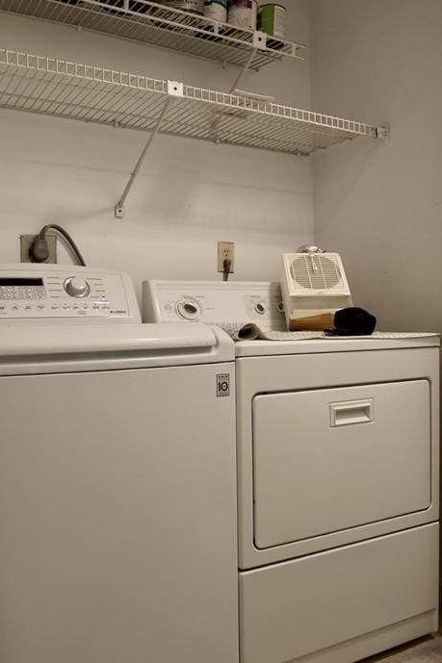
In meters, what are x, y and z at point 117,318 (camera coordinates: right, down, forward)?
(-0.28, -0.04, 1.46)

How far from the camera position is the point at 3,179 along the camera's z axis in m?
1.67

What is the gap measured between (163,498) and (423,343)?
0.87m

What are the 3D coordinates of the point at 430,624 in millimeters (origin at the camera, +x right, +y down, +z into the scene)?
(620, 864, 1614)

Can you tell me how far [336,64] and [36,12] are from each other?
1.13m

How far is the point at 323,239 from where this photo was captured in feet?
7.49

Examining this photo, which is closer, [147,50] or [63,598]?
[63,598]

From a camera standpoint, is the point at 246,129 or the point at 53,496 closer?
the point at 53,496

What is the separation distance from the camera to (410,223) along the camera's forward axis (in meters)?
1.88

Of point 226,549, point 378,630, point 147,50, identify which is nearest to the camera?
point 226,549

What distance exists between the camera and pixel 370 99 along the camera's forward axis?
2031mm

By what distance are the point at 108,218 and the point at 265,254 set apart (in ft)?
2.15

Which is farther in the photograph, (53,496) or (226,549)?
(226,549)

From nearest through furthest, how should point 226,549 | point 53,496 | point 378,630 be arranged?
point 53,496 → point 226,549 → point 378,630

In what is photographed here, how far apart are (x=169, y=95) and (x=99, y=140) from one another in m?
0.40

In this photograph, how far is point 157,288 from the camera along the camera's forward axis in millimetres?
1651

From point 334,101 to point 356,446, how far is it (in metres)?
1.42

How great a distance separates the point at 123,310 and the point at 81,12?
37.9 inches

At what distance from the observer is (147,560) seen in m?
1.15

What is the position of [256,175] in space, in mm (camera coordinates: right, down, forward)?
(140, -614, 2171)

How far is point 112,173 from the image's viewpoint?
1.86m

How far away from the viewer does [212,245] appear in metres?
2.06

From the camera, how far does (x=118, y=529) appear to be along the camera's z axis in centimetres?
112
